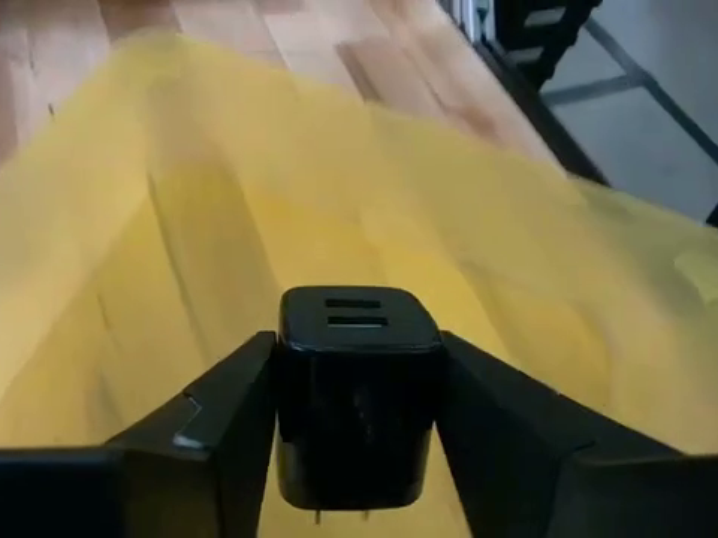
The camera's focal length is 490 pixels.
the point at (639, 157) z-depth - 1.319 m.
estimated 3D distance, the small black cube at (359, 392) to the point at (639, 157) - 1.463 m.
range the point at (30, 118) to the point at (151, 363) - 0.153 m.
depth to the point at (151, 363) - 0.189 m.
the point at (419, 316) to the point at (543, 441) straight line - 0.040 m.
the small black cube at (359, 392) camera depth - 0.088 m.
